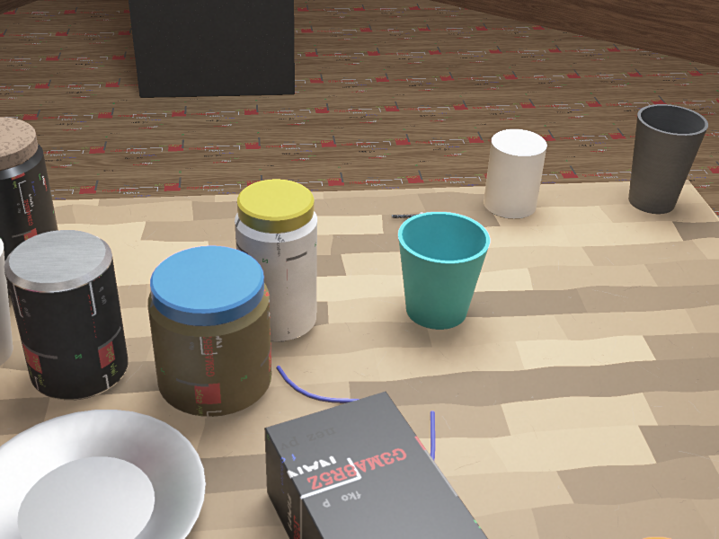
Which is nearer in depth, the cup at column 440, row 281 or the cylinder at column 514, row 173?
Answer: Going with the cup.
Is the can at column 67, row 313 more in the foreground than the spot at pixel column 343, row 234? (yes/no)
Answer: yes
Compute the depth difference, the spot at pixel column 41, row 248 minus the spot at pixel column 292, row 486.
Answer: Around 4.1 inches deeper.
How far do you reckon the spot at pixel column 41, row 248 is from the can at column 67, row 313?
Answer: That's roughly 2.2 inches.
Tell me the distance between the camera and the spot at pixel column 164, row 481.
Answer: I'd estimate 24.4 inches.
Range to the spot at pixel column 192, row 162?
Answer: It's roughly 107.3 inches from the lens.
